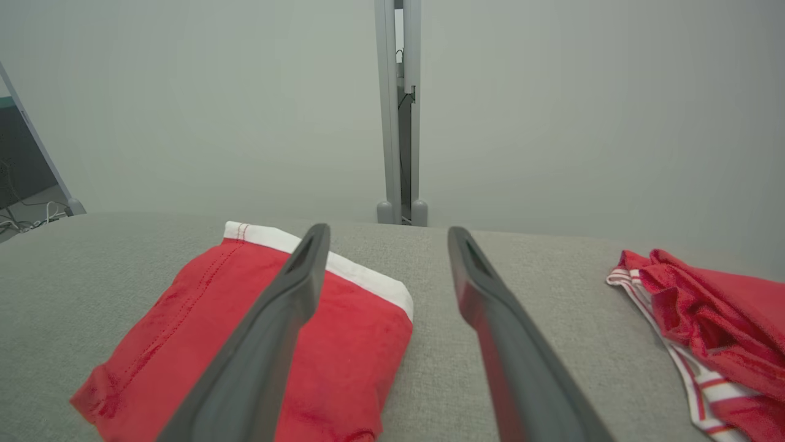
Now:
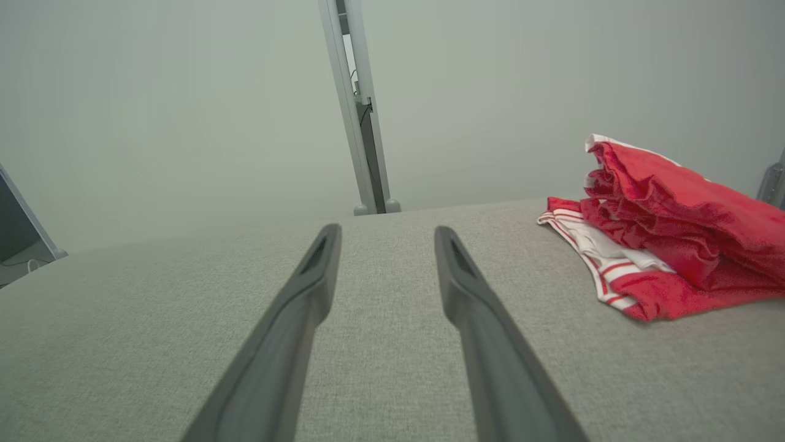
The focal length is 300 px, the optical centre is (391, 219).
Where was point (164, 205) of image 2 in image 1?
[181, 172]
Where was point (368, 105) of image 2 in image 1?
[410, 94]
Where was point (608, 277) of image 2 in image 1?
[710, 394]
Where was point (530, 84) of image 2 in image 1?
[600, 95]
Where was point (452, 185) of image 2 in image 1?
[488, 195]
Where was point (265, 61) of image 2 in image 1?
[303, 30]
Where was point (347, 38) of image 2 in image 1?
[399, 13]
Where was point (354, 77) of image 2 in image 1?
[399, 58]
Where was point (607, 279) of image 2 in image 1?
[707, 396]
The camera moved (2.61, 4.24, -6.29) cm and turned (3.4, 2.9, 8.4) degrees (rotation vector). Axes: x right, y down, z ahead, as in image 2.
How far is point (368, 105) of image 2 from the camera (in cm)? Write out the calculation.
Match in image 1: (410, 94)
Lens distortion: small
Corrected for the turn = (410, 94) rotated by (-3.4, -2.9, -8.4) degrees = (378, 114)
Parallax in x = 378 − 368 = 10 px
Pixels from centre = 378 − 391 = -13 px
Depth = (focal length × move right − pixels from centre × move ahead) / parallax = (300 × 2.61 − (-13) × (-6.29)) / 10 = (783 − 81.77) / 10 = 701.23 / 10 = 70.1 cm
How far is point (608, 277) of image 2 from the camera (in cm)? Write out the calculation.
Match in image 1: (710, 394)
Lens distortion: too large to triangulate
Depth ≈ 24.0 cm
